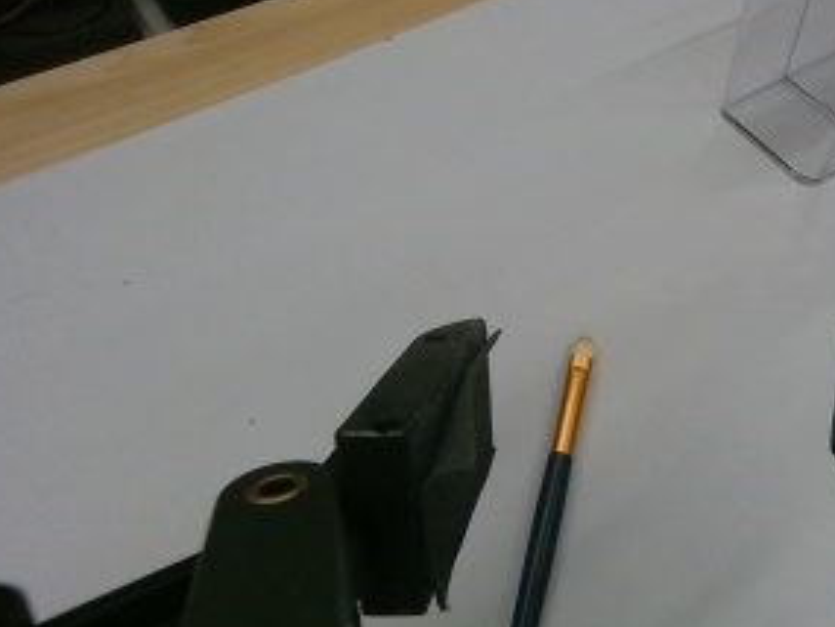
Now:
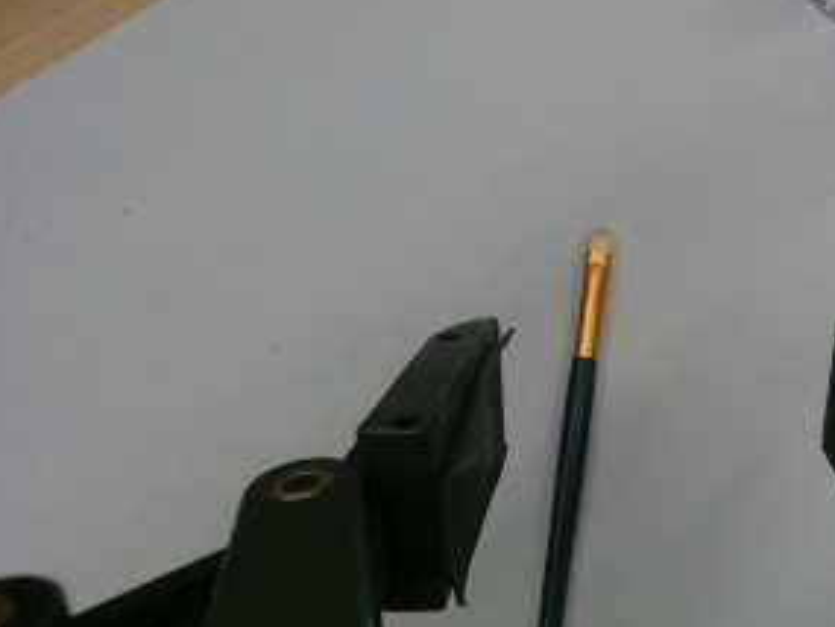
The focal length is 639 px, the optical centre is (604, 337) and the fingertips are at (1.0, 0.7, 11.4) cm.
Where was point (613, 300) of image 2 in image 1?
[593, 402]
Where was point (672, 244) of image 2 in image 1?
[650, 357]
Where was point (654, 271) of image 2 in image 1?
[633, 379]
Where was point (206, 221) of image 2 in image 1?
[203, 298]
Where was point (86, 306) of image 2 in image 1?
[64, 367]
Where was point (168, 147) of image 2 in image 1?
[178, 230]
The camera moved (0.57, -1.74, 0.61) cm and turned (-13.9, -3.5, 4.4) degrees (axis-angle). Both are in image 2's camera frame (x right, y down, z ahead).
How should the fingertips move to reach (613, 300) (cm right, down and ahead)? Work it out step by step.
Match in image 1: (593, 402)
Lens distortion: small
Without the rotation = (593, 402) rotated by (13.9, 3.5, -4.4) degrees = (631, 245)
Disparity in y = 245 − 300 = -55 px
Pixels from centre = 245 − 337 = -92 px
Depth = (focal length × move down − pixels from centre × move ahead) ÷ disparity = (639 × (-1.74) − (-92) × 0.61) ÷ (-55) = (-1111.86 − (-56.12)) ÷ (-55) = -1055.74 ÷ (-55) = 19.2 cm
Right of the camera = (x − centre x) × depth ÷ focal length = (613 − 604) × 19.2 ÷ 639 = 0.3 cm
Down from the camera = (y − centre y) × depth ÷ focal length = (300 − 337) × 19.2 ÷ 639 = -1.1 cm
From the fingertips = (right, down, depth) − fingertips = (0.3, -1.1, 19.2) − (1.0, 0.7, 11.4) = (-0.7, -1.8, 7.8) cm
Is that point where the fingertips would close? no
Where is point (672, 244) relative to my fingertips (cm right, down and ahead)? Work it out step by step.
Match in image 1: (650, 357)
Lens distortion: small
Without the rotation = (650, 357) rotated by (13.9, 3.5, -4.4) degrees = (686, 194)
Disparity in y = 194 − 244 = -50 px
Pixels from centre = 194 − 337 = -143 px
Depth = (focal length × move down − pixels from centre × move ahead) ÷ disparity = (639 × (-1.74) − (-143) × 0.61) ÷ (-50) = (-1111.86 − (-87.23)) ÷ (-50) = -1024.63 ÷ (-50) = 20.5 cm
Right of the camera = (x − centre x) × depth ÷ focal length = (672 − 604) × 20.5 ÷ 639 = 2.2 cm
Down from the camera = (y − centre y) × depth ÷ focal length = (244 − 337) × 20.5 ÷ 639 = -3.0 cm
From the fingertips = (right, down, depth) − fingertips = (2.2, -3.0, 20.5) − (1.0, 0.7, 11.4) = (1.2, -3.7, 9.1) cm
Is that point where the fingertips would close? no
